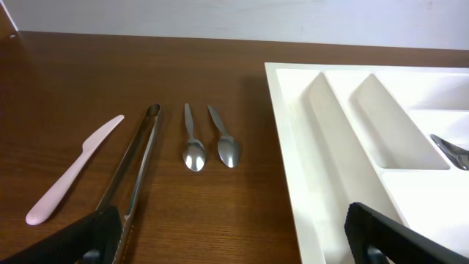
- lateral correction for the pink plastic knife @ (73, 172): Left
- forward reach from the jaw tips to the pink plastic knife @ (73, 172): 16 centimeters
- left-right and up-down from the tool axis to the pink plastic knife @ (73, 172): Left: 19 centimeters / down: 9 centimeters
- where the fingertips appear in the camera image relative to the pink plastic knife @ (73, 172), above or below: Below
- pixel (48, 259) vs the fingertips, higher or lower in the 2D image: Lower
